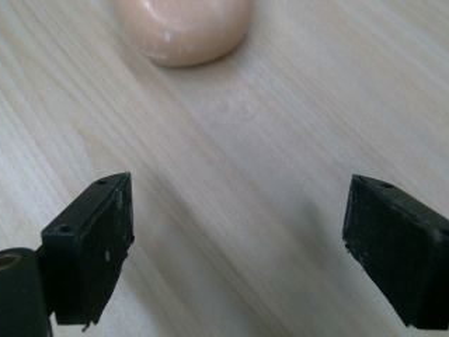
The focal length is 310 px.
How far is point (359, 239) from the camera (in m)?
0.09
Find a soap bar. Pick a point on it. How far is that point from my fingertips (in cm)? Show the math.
Where the fingertips would meet: at (232, 191), depth: about 11.2 cm
Soap bar: at (185, 31), depth: about 11.1 cm
Ahead = object depth - fingertip depth = 11.1 - 11.2 = -0.1 cm
Right of the fingertips: about -1.7 cm
Down from the fingertips: about -5.9 cm
Straight-line distance = sqrt(ahead^2 + right^2 + down^2) = sqrt((-0.1)^2 + (-1.7)^2 + (-5.9)^2) = 6.1 cm
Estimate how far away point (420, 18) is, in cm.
13.5
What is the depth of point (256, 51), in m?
0.13
